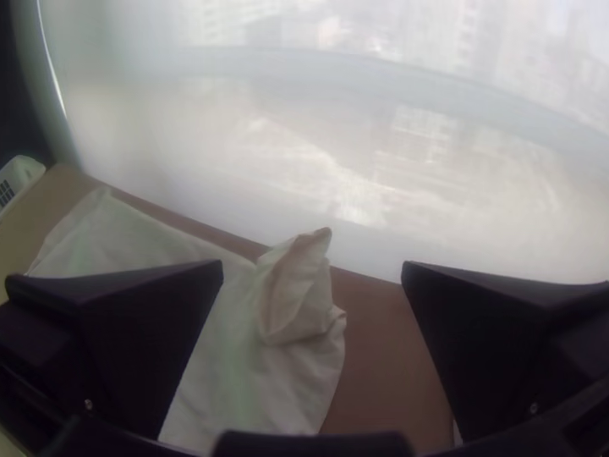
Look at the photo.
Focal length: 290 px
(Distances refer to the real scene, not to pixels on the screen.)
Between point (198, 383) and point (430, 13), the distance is 54.8 cm.
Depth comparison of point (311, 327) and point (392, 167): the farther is point (392, 167).
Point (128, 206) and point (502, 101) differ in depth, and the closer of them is point (502, 101).
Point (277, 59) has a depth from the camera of 42.4 cm.
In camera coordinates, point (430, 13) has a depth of 28.5 cm.
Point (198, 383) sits 28.1 cm from the camera.
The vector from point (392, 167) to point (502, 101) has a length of 23.0 cm.
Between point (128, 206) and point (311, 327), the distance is 39.1 cm.
